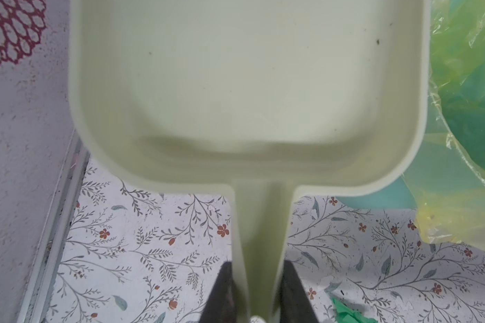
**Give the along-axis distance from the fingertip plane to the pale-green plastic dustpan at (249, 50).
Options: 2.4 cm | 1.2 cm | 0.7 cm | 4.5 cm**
4.5 cm

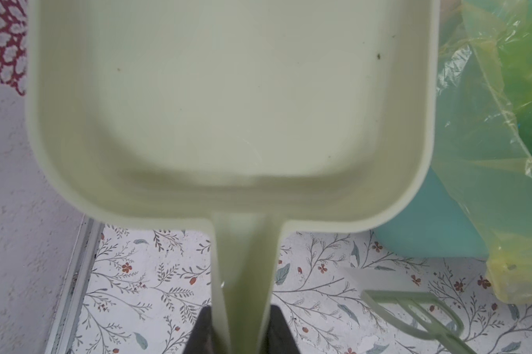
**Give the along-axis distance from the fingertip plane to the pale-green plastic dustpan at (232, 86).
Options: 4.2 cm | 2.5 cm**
4.2 cm

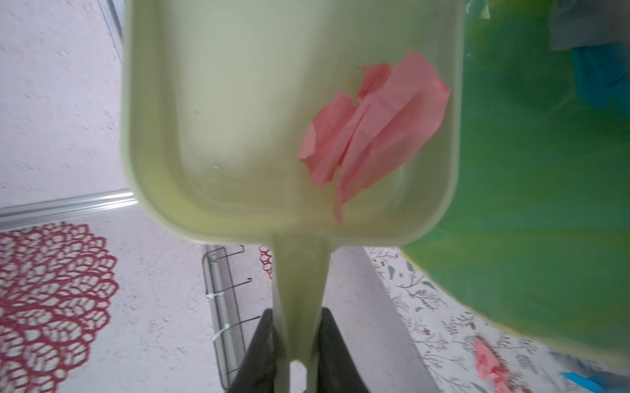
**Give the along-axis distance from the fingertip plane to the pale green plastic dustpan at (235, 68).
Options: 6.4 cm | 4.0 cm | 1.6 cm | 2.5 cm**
4.0 cm

